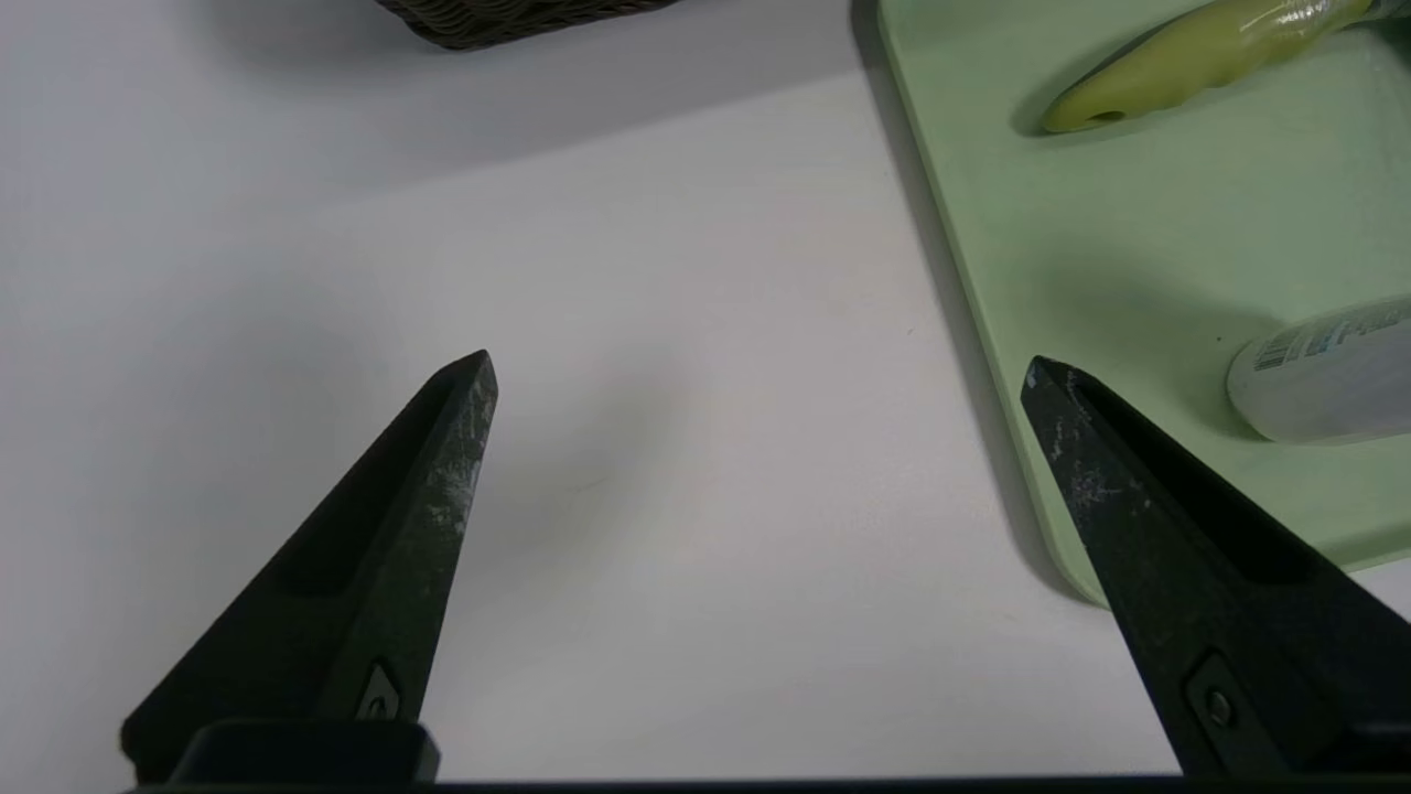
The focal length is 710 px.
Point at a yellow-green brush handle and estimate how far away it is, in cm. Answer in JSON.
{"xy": [1241, 34], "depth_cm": 24.7}
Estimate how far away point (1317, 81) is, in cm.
27.4
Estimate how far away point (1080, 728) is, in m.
0.239
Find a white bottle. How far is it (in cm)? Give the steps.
Position in the image: (1320, 376)
Endpoints: (1314, 319), (1339, 442)
Size in the image = sqrt((1339 - 1314)^2 + (442 - 319)^2) = 126 px
Real size ≈ 3.9 cm
Depth = focal length * real size / size in the image = 710 * 3.9 / 126 = 22.0 cm
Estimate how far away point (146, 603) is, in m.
0.250
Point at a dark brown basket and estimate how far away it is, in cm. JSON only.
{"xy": [477, 31], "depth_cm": 26.8}
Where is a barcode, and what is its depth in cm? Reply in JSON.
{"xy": [1275, 349], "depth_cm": 23.4}
